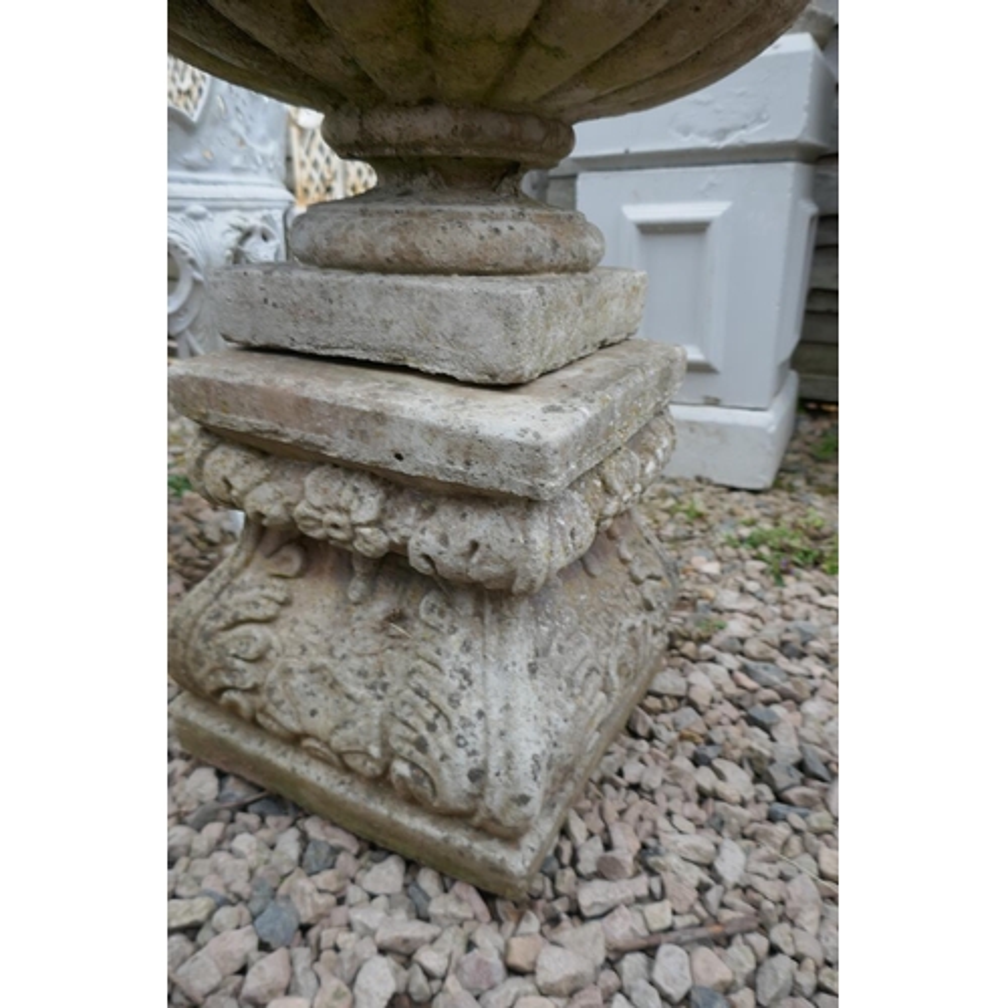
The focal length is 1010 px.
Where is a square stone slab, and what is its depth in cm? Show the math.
Position in the image: (436, 416)
Opposite edges: (174, 404), (658, 412)
Size in the image = sqrt((658 - 174)^2 + (412 - 404)^2) = 484 px
Actual size ≈ 38.8 cm
Depth = focal length * actual size / size in the image = 1010 * 38.8 / 484 = 81.0 cm
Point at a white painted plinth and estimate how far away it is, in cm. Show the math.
Position in the image: (734, 440)
Opposite edges: (668, 464), (793, 422)
Size in the image = sqrt((793 - 668)^2 + (464 - 422)^2) = 132 px
Actual size ≈ 18.9 cm
Depth = focal length * actual size / size in the image = 1010 * 18.9 / 132 = 144.6 cm
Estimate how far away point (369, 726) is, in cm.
85.3
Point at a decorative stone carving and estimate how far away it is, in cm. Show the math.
Position in the image: (426, 666)
Opposite edges: (172, 646), (644, 674)
Size in the image = sqrt((644 - 172)^2 + (674 - 646)^2) = 473 px
Actual size ≈ 40.5 cm
Depth = focal length * actual size / size in the image = 1010 * 40.5 / 473 = 86.5 cm
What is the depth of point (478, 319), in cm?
80.2
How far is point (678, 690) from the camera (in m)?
1.03
